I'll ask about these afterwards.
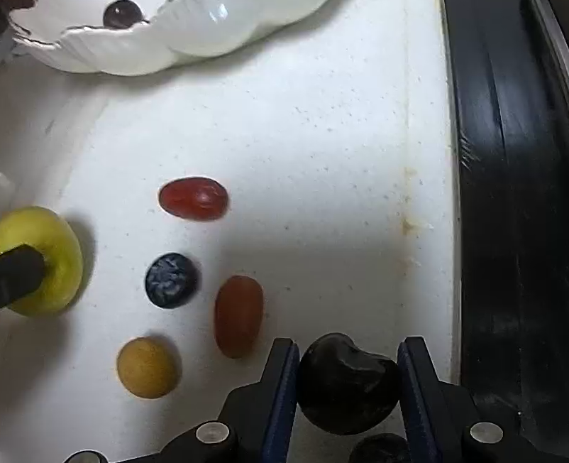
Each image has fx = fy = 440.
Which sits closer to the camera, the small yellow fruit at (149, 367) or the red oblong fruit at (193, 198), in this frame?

Closer: the small yellow fruit

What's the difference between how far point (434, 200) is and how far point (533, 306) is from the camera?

Around 35 mm, I think.

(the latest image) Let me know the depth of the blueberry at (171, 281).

163 mm, roughly.

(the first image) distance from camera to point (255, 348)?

That's 154 mm.

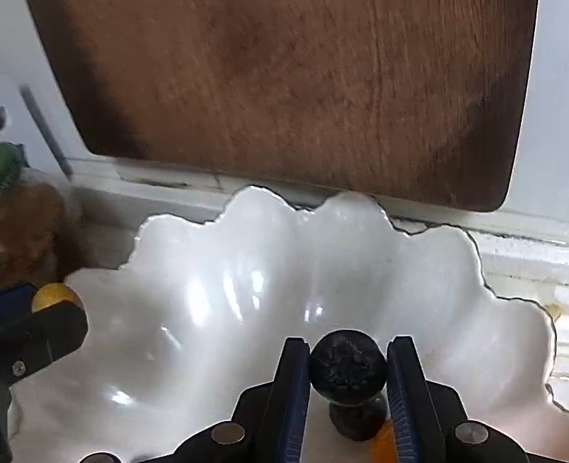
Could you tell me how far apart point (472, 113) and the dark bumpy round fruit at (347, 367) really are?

About 105 mm apart.

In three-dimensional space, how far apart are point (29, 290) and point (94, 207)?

roughly 234 mm

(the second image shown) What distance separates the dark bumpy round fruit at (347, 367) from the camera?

114 mm or so.

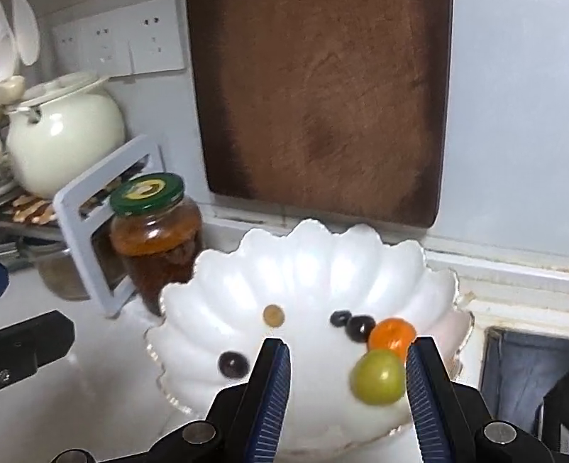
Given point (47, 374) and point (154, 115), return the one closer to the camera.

Point (47, 374) is closest.

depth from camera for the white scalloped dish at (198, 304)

It's 435 mm away.

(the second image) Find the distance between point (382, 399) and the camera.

I'd estimate 201 mm.

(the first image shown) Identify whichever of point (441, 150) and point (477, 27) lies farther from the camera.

Point (477, 27), it's more distant.

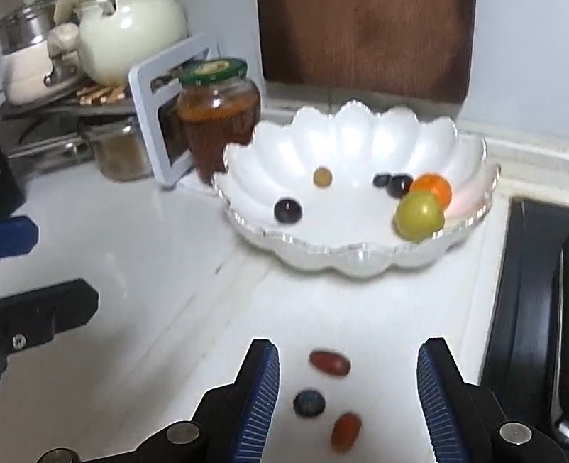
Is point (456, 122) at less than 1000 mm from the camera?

yes

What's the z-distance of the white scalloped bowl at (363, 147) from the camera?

529 mm, roughly.

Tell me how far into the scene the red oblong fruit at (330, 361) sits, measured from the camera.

Its depth is about 307 mm.

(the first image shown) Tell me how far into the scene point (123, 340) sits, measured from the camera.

The depth is 170 mm.

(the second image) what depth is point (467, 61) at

About 138 mm.

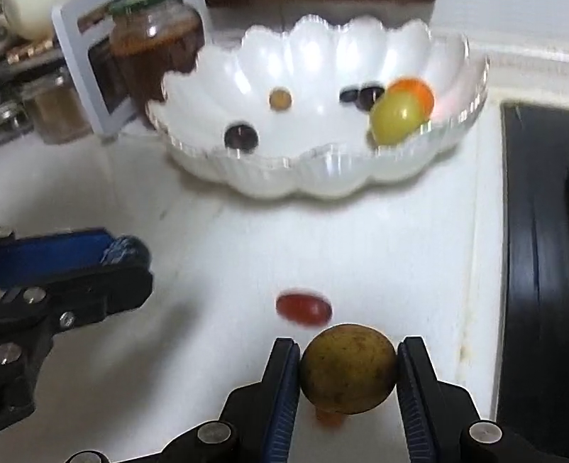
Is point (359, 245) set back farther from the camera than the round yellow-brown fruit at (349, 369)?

yes

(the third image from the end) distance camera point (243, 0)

Roughly 379 mm.

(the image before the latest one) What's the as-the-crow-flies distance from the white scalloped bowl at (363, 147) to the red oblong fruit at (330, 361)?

Straight line: 304 mm.

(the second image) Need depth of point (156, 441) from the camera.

Roughly 227 mm from the viewpoint.

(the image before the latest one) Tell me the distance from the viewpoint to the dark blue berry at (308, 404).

282 mm from the camera.

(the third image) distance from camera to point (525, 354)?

It's 365 mm away.

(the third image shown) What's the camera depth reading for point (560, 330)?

Estimated at 383 mm.

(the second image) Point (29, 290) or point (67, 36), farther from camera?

It would be point (67, 36).

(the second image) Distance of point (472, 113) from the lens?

It's about 151 mm away.

